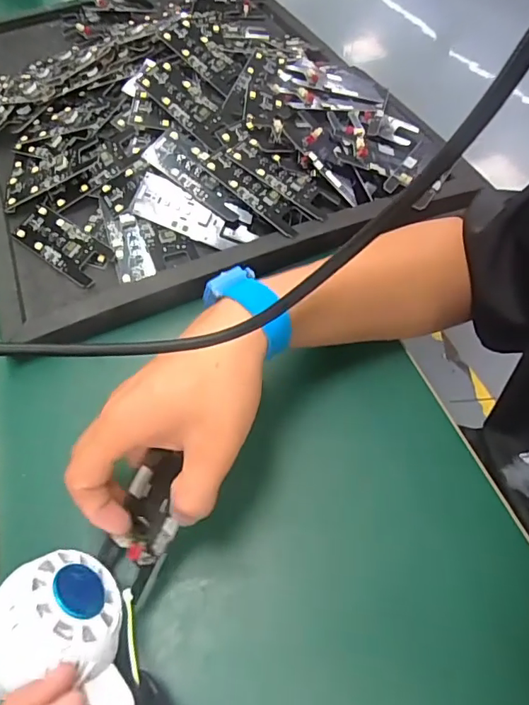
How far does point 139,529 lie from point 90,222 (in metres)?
0.263

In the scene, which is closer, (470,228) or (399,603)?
(399,603)

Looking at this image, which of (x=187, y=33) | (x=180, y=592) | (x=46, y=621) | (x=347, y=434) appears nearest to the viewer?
(x=46, y=621)

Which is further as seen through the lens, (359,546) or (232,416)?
(359,546)

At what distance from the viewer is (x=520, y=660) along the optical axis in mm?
303

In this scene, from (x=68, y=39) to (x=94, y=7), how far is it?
0.062m

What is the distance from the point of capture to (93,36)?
58.5cm

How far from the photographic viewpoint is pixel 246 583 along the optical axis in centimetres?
31.8

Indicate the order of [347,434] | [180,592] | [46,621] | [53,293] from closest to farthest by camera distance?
1. [46,621]
2. [180,592]
3. [347,434]
4. [53,293]

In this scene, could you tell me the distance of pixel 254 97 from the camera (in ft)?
1.452

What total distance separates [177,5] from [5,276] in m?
0.491

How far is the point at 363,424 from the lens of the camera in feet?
1.157

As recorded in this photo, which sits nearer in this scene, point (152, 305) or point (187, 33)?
point (152, 305)

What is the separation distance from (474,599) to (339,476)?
0.092 metres

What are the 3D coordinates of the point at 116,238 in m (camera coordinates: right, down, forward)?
(-0.127, -0.099, 0.408)

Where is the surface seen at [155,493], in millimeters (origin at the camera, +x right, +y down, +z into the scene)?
(-64, 77, 302)

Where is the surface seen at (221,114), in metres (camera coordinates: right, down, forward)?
(-0.039, -0.219, 0.428)

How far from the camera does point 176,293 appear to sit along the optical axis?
1.260 ft

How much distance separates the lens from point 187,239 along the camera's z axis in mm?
409

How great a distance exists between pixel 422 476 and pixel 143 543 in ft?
0.568

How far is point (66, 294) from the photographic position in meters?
0.391

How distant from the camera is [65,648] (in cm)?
24.3
